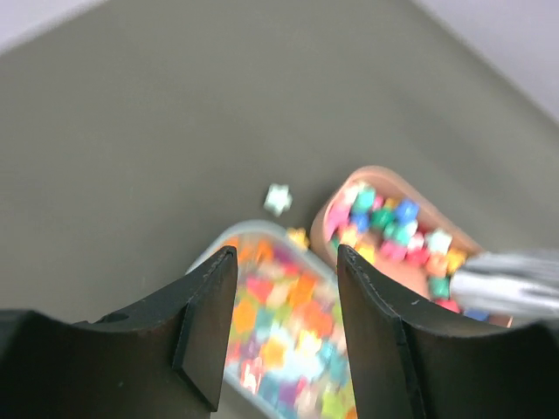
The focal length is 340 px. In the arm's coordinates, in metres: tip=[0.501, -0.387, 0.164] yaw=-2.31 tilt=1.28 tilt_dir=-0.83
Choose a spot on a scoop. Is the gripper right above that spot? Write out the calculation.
Scoop: pixel (515, 284)
Spot straight below the gripper: (241, 295)
Offset right in the picture ≈ 0.206 m
Offset up in the picture ≈ 0.008 m
Picture right, in the arm's axes = (cos(yaw), sin(yaw)) = (cos(-2.31), sin(-2.31)) = (-0.674, -0.739)
Picture up, in the arm's axes = (-sin(yaw), cos(yaw)) = (0.739, -0.674)
Move = offset right × picture right + offset up × picture up = 0.206 × (-0.674, -0.739) + 0.008 × (0.739, -0.674) = (-0.133, -0.158) m
Target = tip + move = (0.501, -0.387) + (-0.133, -0.158) = (0.368, -0.545) m
Length of the move = √((-0.133)² + (-0.158)²) = 0.207 m
Lined up (within 0.02 m)? 0.207 ≥ 0.02, so no
